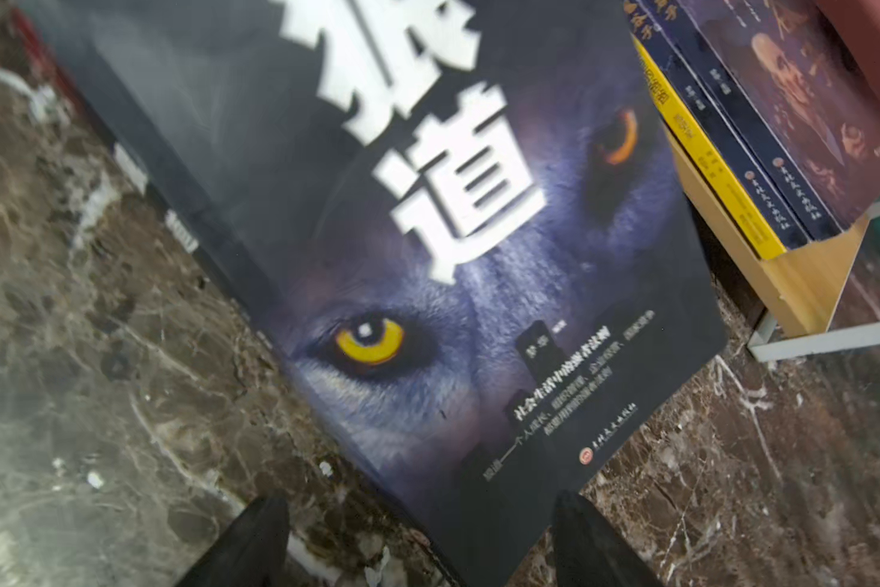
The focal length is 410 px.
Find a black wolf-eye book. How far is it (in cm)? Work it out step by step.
Location: (384, 118)
Edges: (244, 307), (622, 16)
Apparent span = sqrt((622 - 244)^2 + (307 - 16)^2) = 477 px
True span ≈ 14.3 cm
Depth = focal length * true span / apparent span = 410 * 14.3 / 477 = 12.3 cm
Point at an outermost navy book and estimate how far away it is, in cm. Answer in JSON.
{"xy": [740, 18], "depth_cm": 25.8}
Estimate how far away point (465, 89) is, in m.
0.120
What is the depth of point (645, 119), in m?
0.141
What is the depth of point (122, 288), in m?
0.145
